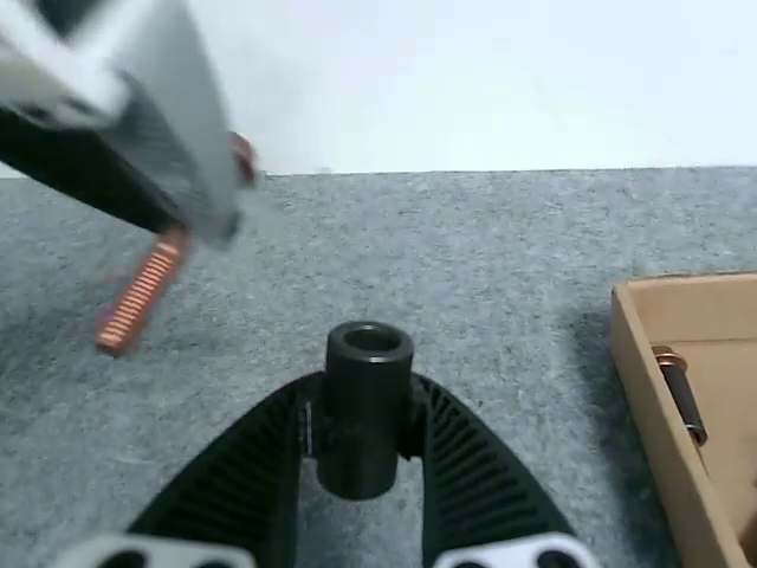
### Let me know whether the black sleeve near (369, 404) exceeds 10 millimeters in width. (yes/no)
Yes

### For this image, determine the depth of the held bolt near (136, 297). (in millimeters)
It's 129 millimeters away.

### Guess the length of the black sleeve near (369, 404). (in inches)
My estimate is 1.6 inches.

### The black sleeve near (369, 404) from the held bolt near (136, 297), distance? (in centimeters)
That's roughly 6.3 centimeters.

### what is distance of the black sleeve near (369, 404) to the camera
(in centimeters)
11.2 centimeters, roughly.

